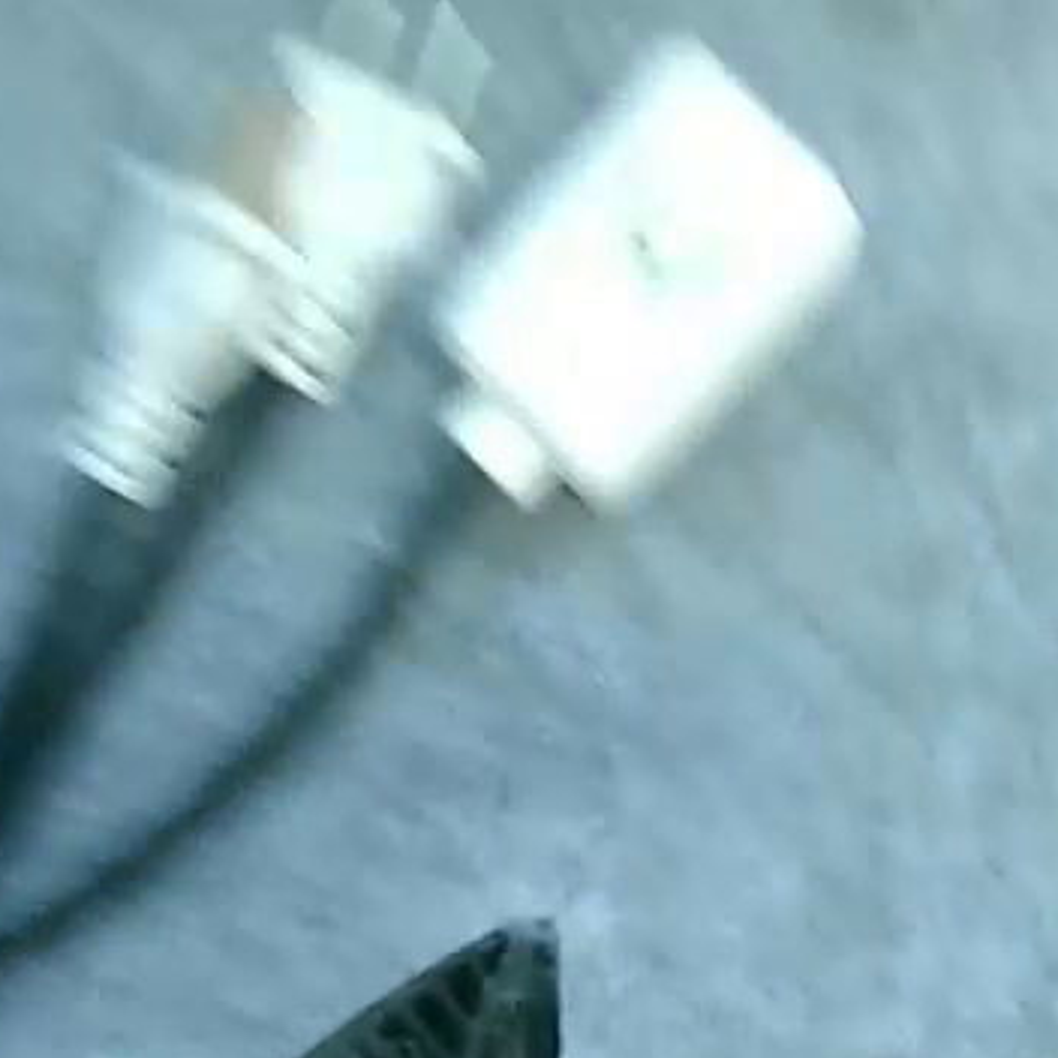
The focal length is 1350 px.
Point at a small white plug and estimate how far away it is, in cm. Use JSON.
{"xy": [692, 232], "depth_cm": 16.8}
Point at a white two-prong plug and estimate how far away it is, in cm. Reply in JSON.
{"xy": [250, 262], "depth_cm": 18.1}
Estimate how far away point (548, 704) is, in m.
0.181
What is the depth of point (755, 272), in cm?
16.8
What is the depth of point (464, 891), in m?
0.178
